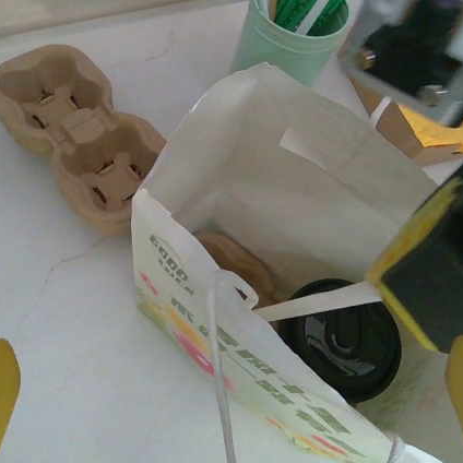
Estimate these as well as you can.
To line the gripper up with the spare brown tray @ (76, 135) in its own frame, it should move 5.7 inches to the left and 1.9 inches down.
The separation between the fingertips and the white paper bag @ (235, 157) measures 9.5 inches.
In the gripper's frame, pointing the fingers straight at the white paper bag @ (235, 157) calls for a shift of 0.2 inches to the right and 1.6 inches down.
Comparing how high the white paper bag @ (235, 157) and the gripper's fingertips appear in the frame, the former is higher.
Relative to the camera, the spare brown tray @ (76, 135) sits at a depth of 16.0 inches.
